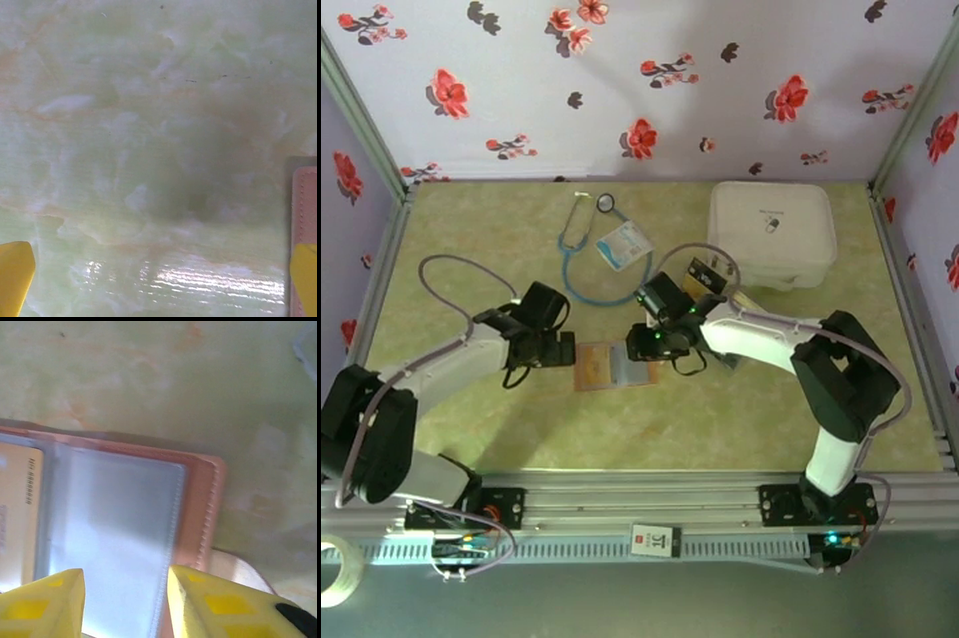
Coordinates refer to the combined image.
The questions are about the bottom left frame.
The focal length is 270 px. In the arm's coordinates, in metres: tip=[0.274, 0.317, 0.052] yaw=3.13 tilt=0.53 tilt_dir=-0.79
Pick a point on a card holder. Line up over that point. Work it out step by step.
Card holder: at (200, 509)
Going straight down, the gripper lands at: (154, 545)
Offset right in the image ≈ 0.021 m
Offset up in the image ≈ 0.018 m
Image right, in the arm's axes = (cos(yaw), sin(yaw)) = (cos(3.13), sin(3.13)) = (-1.000, 0.012)
Image up, in the arm's axes = (-sin(yaw), cos(yaw)) = (-0.012, -1.000)
Move = offset right × image right + offset up × image up = 0.021 × (-1.000, 0.012) + 0.018 × (-0.012, -1.000) = (-0.021, -0.018) m
Goal = tip + move = (0.274, 0.317) + (-0.021, -0.018) = (0.253, 0.299) m
Length of the move = √((-0.021)² + (-0.018)²) = 0.028 m
Already lined up (within 0.02 m)? 0.028 ≥ 0.02, so no
